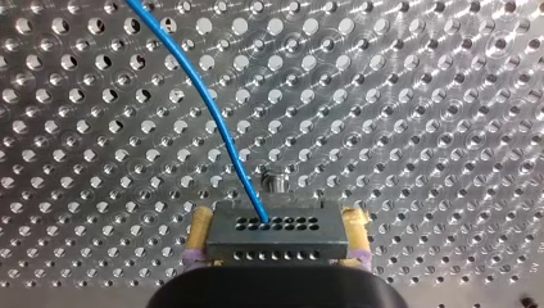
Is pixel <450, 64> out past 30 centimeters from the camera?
no

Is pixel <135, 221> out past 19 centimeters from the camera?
yes

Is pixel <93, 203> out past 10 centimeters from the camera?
yes

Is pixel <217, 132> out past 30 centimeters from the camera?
no

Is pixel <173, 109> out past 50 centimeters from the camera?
no

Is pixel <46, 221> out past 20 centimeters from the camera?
yes

